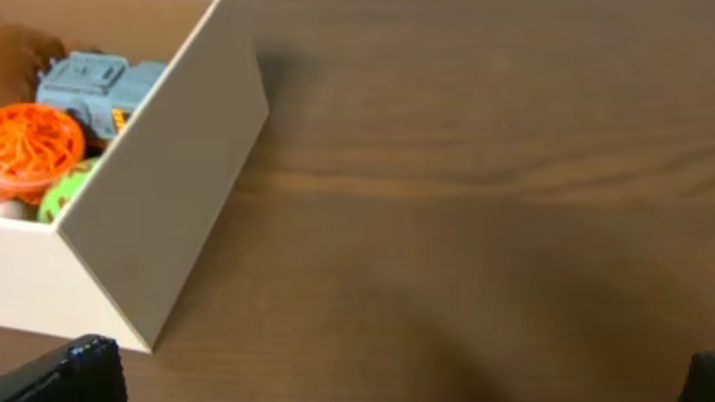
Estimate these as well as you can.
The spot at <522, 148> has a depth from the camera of 0.376 m.
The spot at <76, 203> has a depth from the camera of 0.240 m.
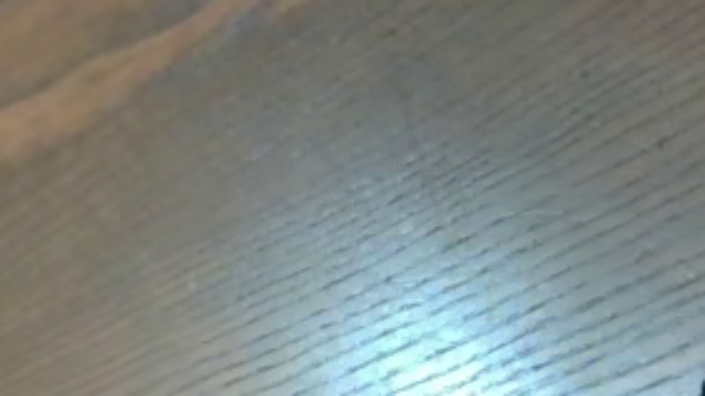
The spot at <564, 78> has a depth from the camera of 0.214 m.
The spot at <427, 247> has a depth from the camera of 0.235 m.
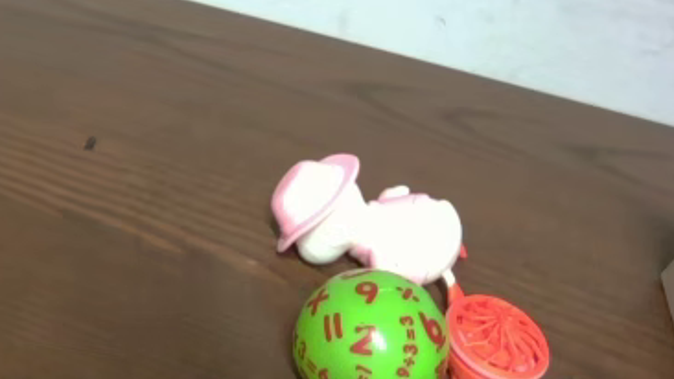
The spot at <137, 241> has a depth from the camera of 0.324 m.
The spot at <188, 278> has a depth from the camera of 0.314 m.
